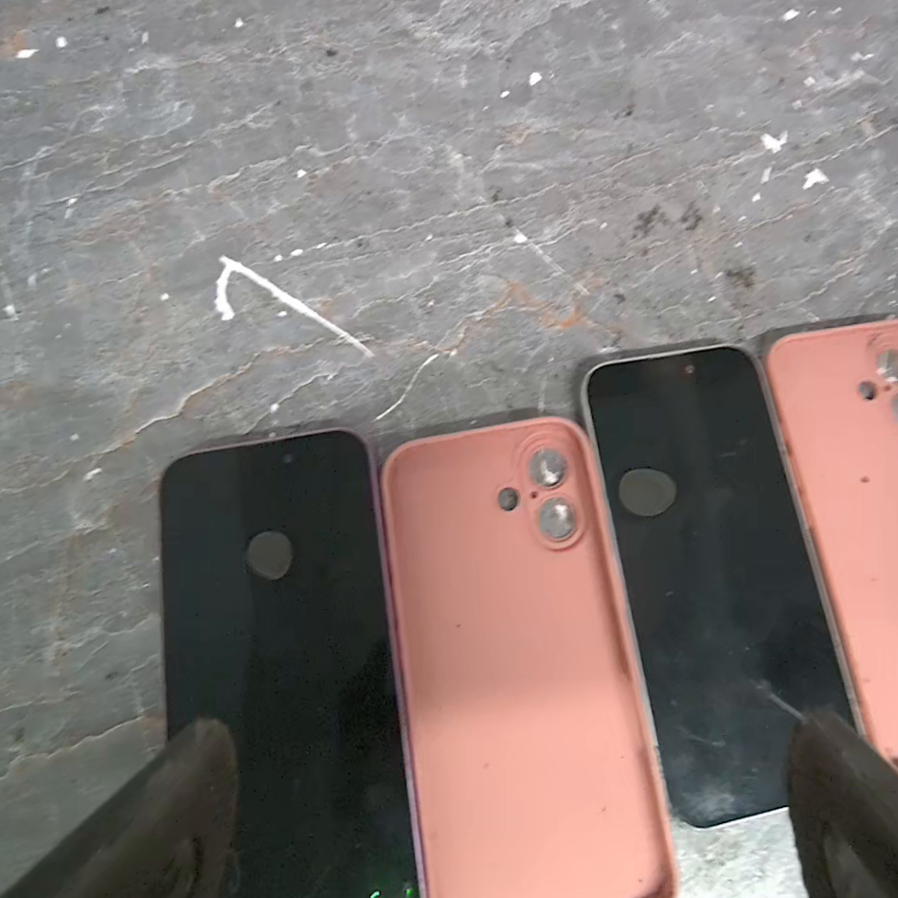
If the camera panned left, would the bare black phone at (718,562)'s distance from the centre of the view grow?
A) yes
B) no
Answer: A
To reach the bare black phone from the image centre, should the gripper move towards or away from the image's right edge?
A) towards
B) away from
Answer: A
